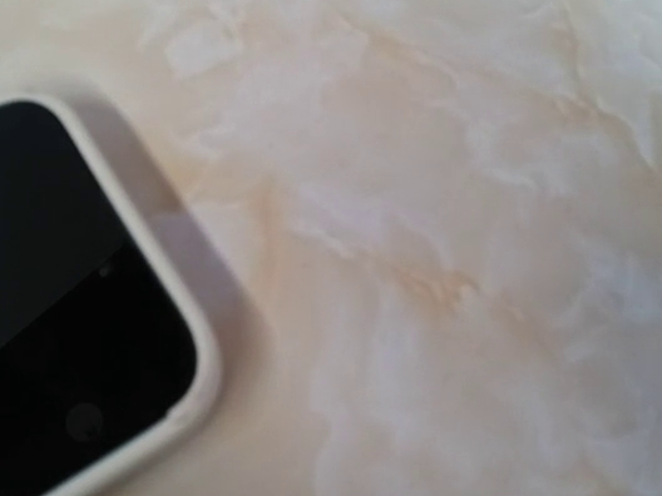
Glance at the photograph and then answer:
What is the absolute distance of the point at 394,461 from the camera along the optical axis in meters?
0.108

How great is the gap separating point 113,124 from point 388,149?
0.187 ft

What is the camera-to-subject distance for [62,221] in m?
0.107

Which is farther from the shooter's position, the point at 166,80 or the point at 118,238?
the point at 166,80

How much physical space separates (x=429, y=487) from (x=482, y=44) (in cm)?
9.9

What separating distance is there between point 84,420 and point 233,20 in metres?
0.092

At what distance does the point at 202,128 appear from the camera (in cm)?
12.8

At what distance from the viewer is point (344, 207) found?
0.125m

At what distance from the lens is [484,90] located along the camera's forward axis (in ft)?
0.457

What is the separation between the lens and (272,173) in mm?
126

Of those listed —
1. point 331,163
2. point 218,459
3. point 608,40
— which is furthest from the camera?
point 608,40

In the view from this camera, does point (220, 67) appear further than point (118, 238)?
Yes

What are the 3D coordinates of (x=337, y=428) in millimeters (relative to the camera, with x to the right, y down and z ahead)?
(1, 32, 109)

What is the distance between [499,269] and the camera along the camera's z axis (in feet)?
0.405

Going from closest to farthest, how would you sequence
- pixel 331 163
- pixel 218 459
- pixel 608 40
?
pixel 218 459, pixel 331 163, pixel 608 40

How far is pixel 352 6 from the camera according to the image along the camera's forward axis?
5.68 inches

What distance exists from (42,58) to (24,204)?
4.3 centimetres

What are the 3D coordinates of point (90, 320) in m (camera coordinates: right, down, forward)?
(-0.040, 0.012, 0.101)

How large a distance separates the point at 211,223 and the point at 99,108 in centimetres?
3.6

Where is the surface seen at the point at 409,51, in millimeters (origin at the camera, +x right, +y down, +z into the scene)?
(18, -44, 141)

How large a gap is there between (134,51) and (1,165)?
41 millimetres

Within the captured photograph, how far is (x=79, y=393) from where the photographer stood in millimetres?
97

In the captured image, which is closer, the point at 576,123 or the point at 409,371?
the point at 409,371
